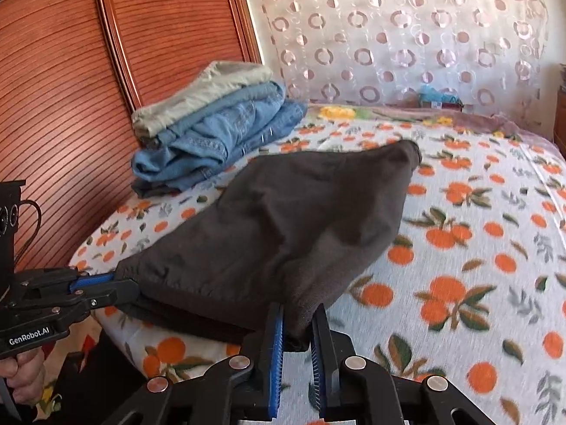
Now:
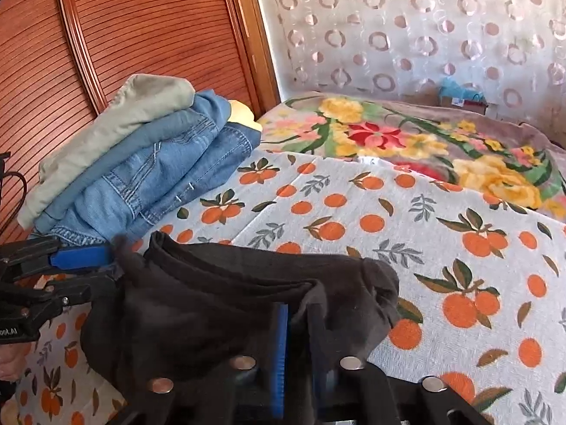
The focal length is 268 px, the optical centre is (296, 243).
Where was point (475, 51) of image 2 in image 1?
[449, 59]
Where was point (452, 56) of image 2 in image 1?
[429, 65]
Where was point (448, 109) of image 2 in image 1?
[428, 110]
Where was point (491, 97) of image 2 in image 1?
[466, 99]
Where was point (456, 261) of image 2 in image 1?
[443, 150]
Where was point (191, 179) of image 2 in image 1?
[271, 126]
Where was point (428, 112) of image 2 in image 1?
[411, 113]
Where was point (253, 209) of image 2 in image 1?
[317, 142]
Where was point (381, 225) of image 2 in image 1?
hidden
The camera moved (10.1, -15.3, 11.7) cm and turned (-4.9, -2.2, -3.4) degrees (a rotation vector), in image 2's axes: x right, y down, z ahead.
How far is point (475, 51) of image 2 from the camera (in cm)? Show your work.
Match in image 1: (449, 59)
Lens distortion: too large to triangulate
Depth by eye ≈ 106.5 cm
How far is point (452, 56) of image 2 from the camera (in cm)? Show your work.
Match in image 1: (429, 65)
Lens distortion: too large to triangulate
Depth by eye ≈ 118.1 cm
